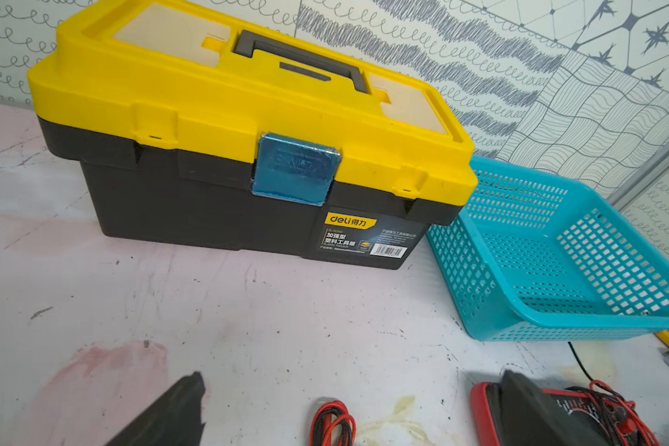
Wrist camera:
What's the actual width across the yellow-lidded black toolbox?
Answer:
Just about 220mm.
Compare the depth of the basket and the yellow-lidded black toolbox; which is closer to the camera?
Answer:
the yellow-lidded black toolbox
